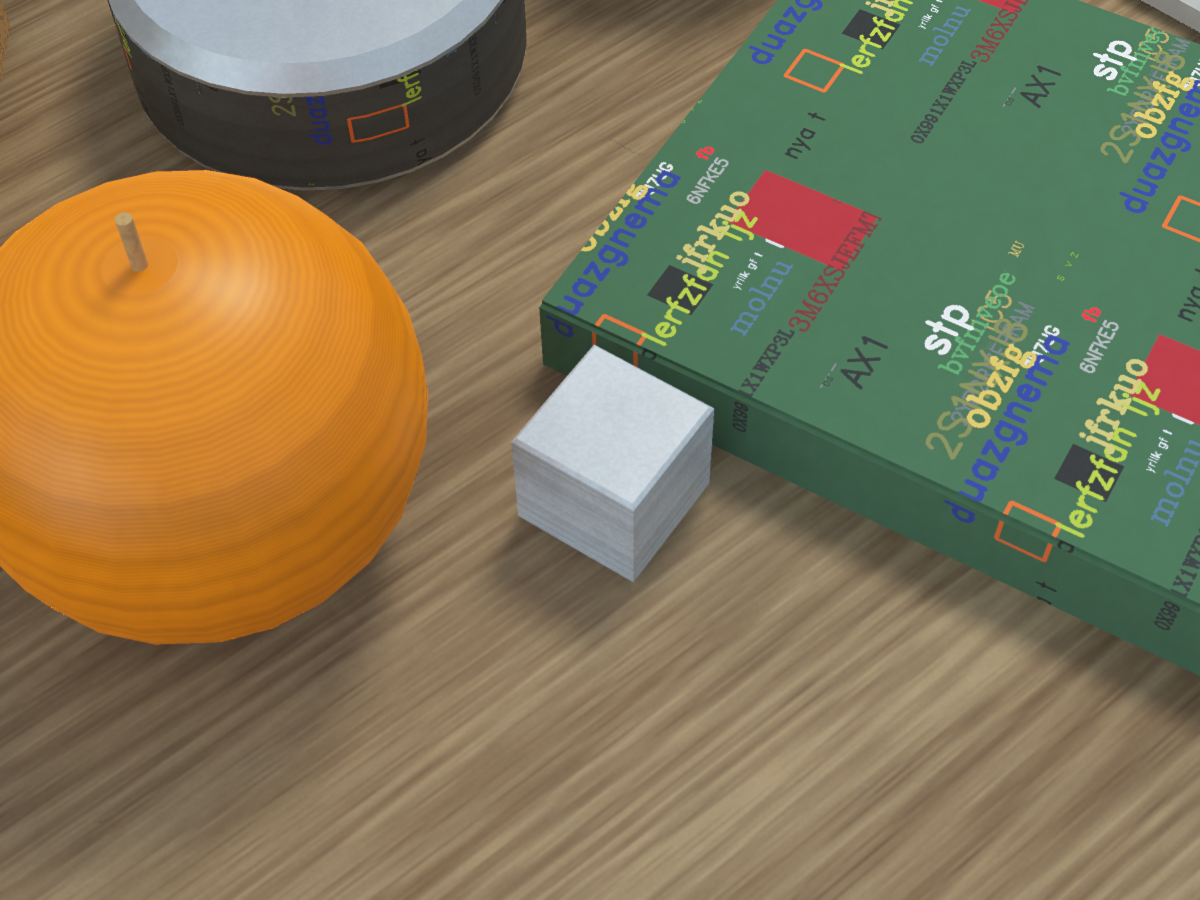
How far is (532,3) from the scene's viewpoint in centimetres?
39.7

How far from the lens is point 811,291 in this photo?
326 mm

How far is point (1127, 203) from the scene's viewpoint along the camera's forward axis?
1.104ft

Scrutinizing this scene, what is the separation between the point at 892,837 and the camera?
0.28 meters

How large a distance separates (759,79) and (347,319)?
0.12 m

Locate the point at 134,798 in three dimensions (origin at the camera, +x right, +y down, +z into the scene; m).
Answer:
(-0.076, 0.057, 0.291)

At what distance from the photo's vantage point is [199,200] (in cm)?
27.2

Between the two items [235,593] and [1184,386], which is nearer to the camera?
[235,593]

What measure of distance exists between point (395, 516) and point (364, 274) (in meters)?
0.04

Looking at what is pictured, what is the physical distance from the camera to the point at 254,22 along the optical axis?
0.34 metres

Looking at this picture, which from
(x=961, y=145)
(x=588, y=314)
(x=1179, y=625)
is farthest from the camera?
(x=961, y=145)

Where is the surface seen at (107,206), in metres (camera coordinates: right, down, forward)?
(-0.075, -0.037, 0.271)

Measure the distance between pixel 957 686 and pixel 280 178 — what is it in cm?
16.7

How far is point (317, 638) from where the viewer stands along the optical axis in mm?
307

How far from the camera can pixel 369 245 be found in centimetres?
35.8

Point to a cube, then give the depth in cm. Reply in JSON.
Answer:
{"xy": [613, 461], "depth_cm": 29.7}

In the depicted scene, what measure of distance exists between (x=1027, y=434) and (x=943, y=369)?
0.063 ft

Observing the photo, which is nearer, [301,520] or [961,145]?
[301,520]
